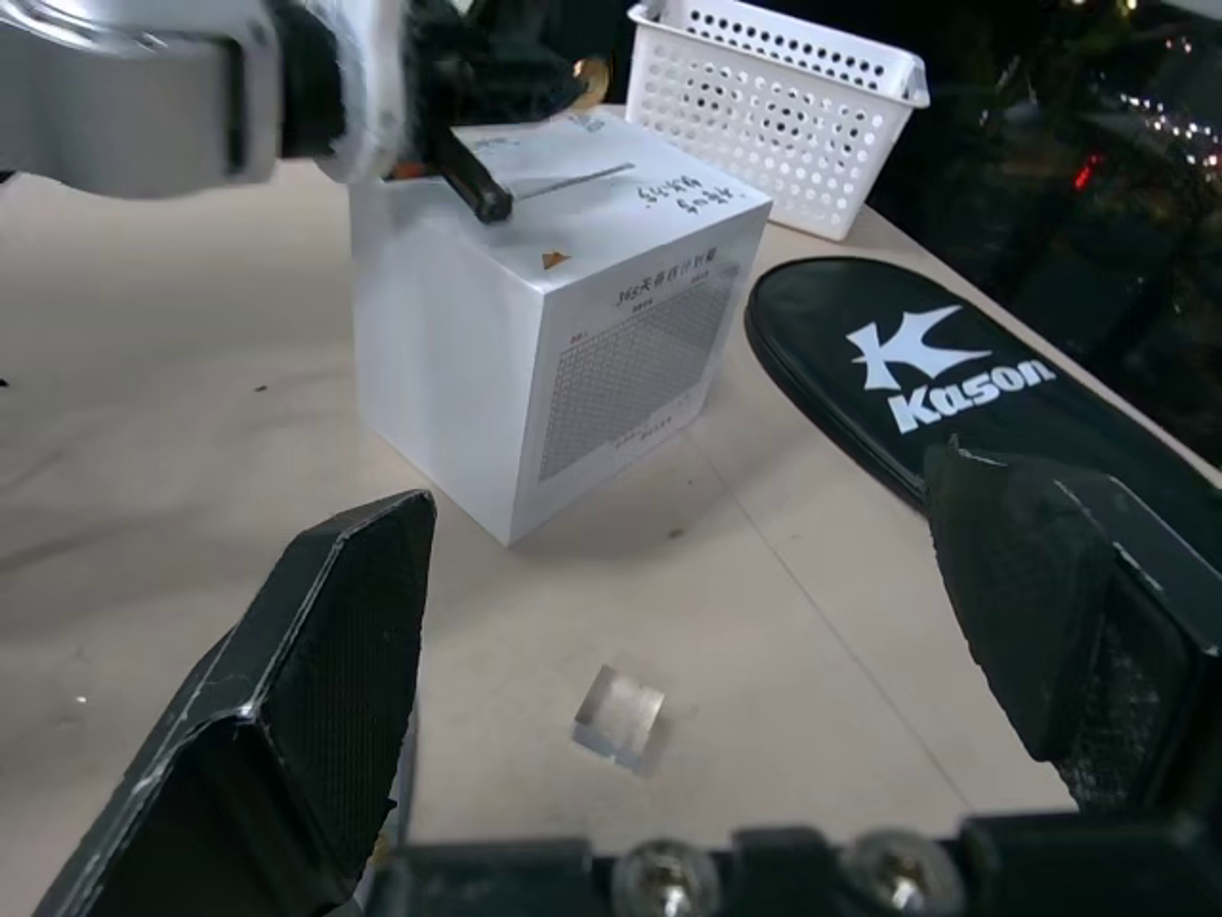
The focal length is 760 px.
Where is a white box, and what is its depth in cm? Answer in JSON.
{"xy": [556, 352], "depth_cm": 29.4}
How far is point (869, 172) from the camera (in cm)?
59.2
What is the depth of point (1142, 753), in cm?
6.3
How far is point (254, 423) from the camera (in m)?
0.388
